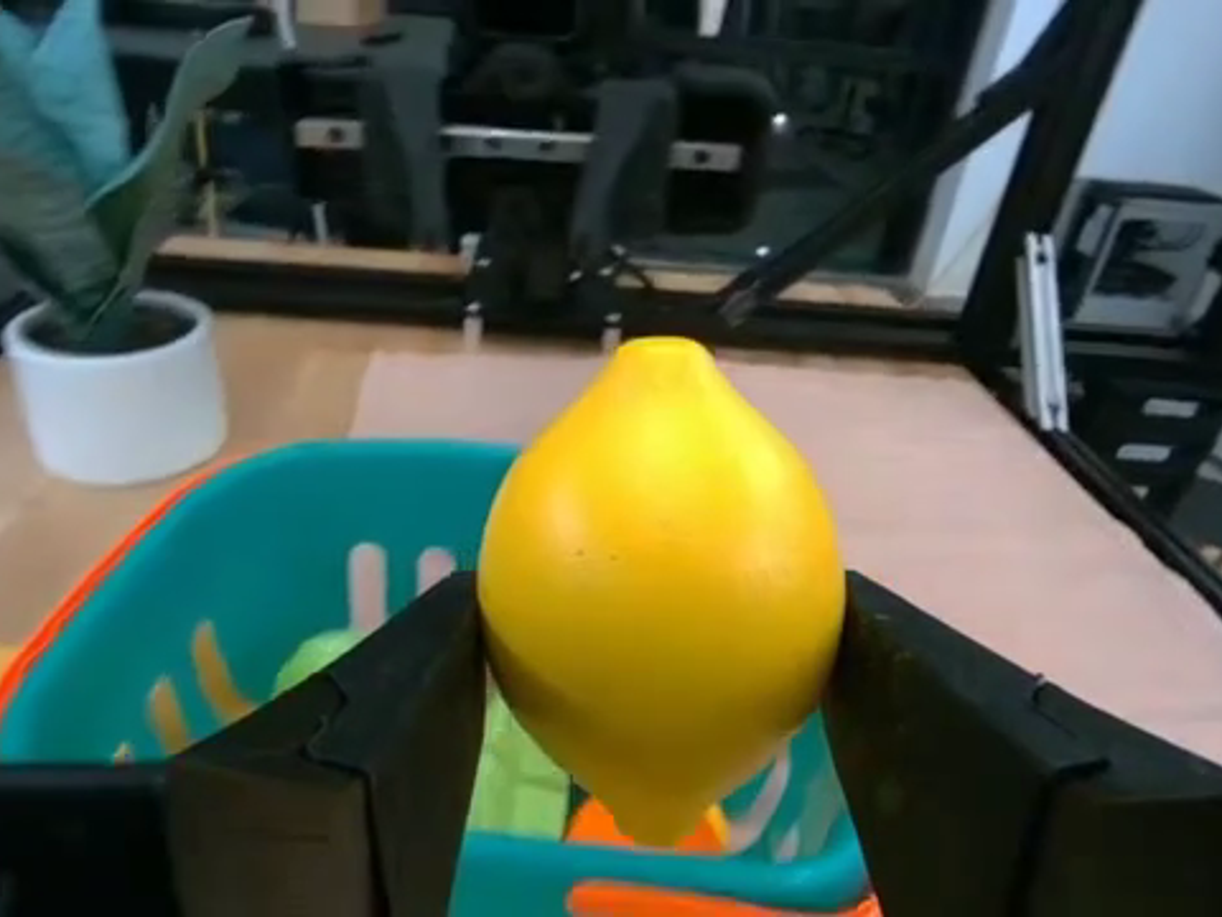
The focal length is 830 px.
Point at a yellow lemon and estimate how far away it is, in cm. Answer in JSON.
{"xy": [660, 569], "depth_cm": 8.8}
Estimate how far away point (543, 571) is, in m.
0.092
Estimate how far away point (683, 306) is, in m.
0.652
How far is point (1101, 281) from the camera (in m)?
2.982
